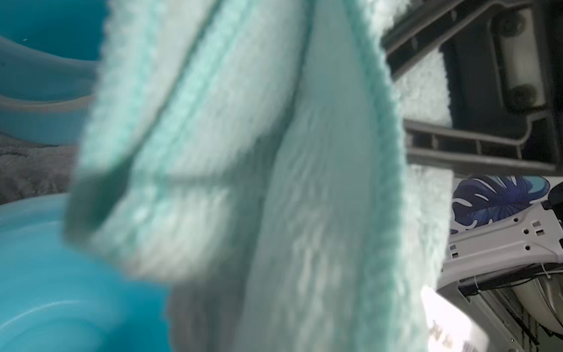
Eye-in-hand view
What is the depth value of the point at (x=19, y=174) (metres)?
I'd estimate 0.41 metres.

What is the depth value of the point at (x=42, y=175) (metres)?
I'd estimate 0.42 metres.

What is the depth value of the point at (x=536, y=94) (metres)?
I'd estimate 0.11 metres.

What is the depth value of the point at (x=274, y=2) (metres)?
I'd estimate 0.06 metres.

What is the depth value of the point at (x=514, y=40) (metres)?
I'd estimate 0.11 metres.

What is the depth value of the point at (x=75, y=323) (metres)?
I'd estimate 0.38 metres.

